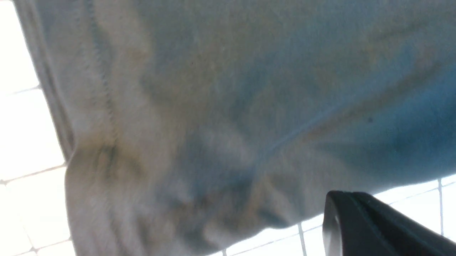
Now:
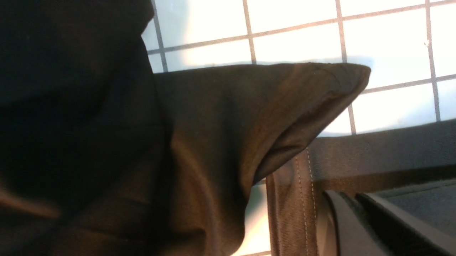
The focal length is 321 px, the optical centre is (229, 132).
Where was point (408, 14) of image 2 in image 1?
out of view
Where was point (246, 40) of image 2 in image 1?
out of view
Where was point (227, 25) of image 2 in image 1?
out of view
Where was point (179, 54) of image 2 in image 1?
out of view
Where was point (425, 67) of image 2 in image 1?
out of view
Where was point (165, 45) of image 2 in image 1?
out of view
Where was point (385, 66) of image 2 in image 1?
out of view
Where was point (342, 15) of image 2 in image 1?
out of view
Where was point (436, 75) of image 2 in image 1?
out of view
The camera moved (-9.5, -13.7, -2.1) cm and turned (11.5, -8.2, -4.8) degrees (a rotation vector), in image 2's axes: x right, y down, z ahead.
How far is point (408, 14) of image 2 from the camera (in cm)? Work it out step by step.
Same point in image 1: out of view, so can't triangulate
Depth by eye ~ 16.2 cm
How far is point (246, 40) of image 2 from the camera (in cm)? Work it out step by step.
Same point in image 1: out of view, so can't triangulate
Depth by eye ~ 16.2 cm
